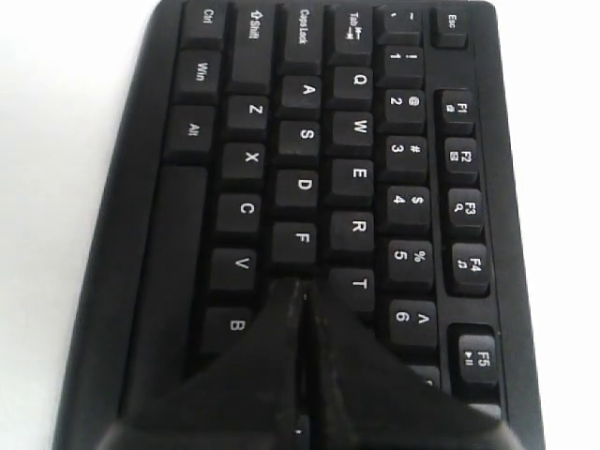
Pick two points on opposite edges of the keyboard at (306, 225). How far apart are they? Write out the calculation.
True size ≈ 14.3 cm
Endpoints: (97, 225), (518, 225)
Apparent size = 518 - 97 = 421 px
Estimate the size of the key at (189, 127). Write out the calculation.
True size ≈ 2.2 cm
Endpoints: (186, 163), (191, 106)
Apparent size = √((191 - 186)² + (163 - 106)²) = 57 px
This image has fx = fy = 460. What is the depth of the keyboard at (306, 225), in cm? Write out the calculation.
Distance = focal length · true size / apparent size = 460 · 14.3 / 421 = 15.6 cm
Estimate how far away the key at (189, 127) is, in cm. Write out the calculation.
Distance = focal length · true size / apparent size = 460 · 2.2 / 57 = 17.8 cm
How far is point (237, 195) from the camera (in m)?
0.155
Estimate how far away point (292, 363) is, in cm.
7.6
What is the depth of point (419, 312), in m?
0.143
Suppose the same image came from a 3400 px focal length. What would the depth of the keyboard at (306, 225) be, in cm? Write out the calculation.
Distance = focal length · true size / apparent size = 3400 · 14.3 / 421 = 115.5 cm
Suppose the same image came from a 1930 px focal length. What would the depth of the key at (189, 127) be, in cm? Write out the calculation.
Distance = focal length · true size / apparent size = 1930 · 2.2 / 57 = 74.5 cm
